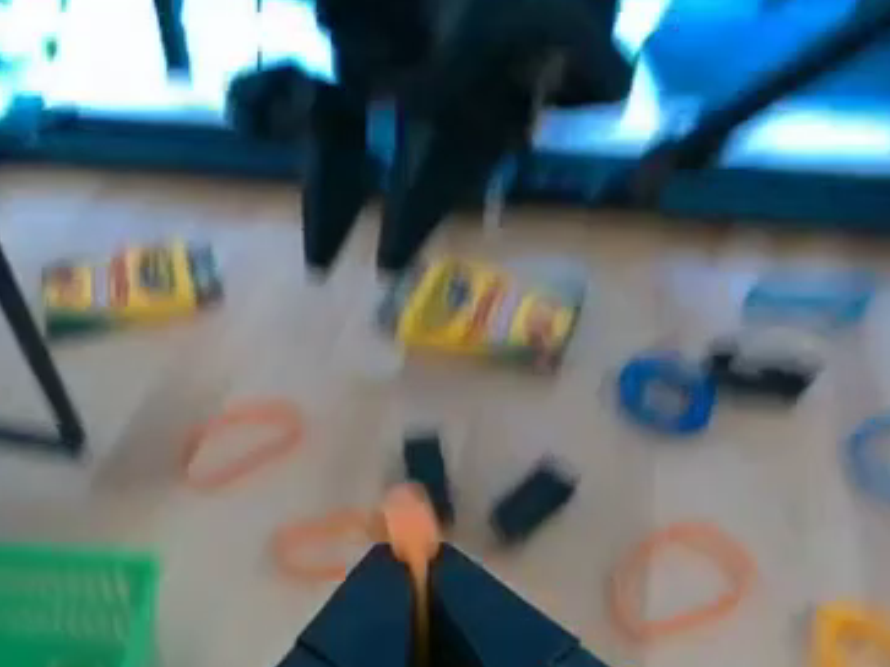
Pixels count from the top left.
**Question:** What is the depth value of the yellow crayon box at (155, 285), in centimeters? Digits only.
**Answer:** 52.2

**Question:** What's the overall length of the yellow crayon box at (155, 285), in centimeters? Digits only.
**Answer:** 11.4

